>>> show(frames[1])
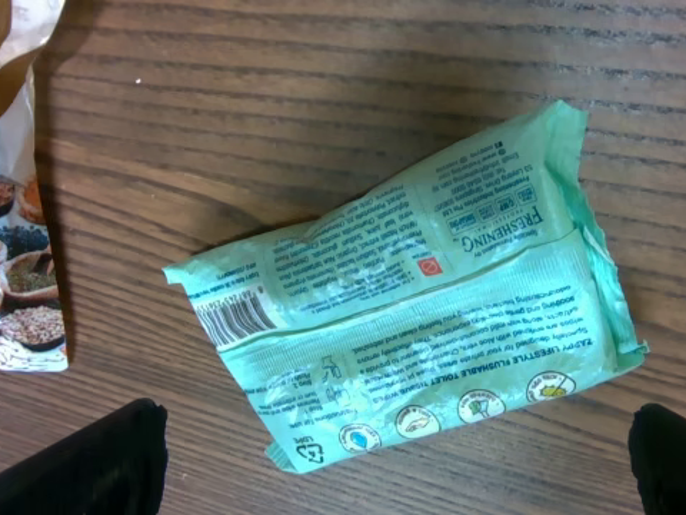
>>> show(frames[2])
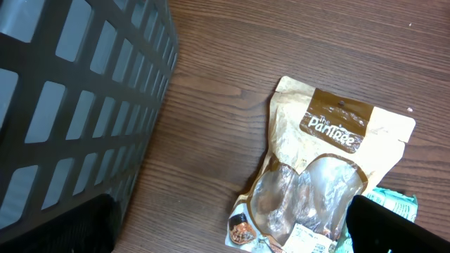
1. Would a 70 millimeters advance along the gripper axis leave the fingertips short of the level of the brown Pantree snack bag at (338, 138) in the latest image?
Yes.
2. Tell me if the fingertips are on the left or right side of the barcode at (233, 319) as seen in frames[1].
right
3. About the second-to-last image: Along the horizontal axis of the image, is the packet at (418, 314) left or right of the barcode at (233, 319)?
right
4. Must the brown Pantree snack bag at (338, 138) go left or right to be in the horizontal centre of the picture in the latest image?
left
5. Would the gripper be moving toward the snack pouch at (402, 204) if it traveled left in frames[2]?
No.
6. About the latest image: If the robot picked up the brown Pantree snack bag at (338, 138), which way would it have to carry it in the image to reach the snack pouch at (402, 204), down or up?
down
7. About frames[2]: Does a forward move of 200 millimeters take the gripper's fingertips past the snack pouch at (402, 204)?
Yes.
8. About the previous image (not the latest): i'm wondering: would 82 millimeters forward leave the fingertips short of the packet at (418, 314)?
No.
